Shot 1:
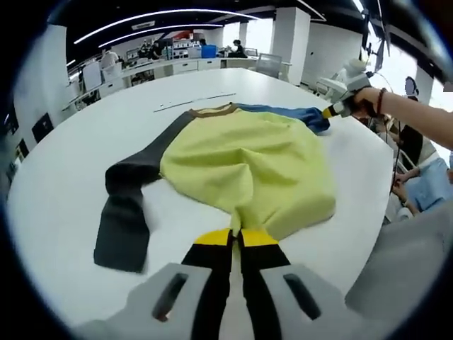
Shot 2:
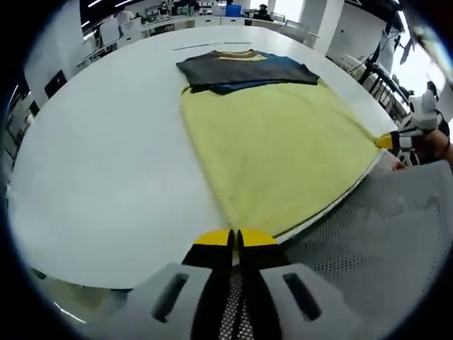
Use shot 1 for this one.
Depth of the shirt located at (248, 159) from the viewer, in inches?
8.0
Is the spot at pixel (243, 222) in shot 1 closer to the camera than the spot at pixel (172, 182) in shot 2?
yes
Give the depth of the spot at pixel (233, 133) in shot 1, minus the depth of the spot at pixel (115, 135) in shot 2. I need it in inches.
3.9
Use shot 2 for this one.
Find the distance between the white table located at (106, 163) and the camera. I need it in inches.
5.9
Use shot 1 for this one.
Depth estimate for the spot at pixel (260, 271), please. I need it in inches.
2.4
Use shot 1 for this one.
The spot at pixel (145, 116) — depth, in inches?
14.1
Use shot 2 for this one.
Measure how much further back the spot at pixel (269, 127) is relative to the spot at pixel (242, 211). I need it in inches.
1.9
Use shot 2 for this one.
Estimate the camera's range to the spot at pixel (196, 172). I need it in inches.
6.1
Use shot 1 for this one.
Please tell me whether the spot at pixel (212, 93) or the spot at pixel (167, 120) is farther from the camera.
spot at pixel (212, 93)
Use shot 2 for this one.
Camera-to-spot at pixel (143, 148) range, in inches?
6.5
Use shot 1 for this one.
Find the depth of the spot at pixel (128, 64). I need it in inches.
113.9
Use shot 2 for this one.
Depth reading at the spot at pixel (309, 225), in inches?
5.0
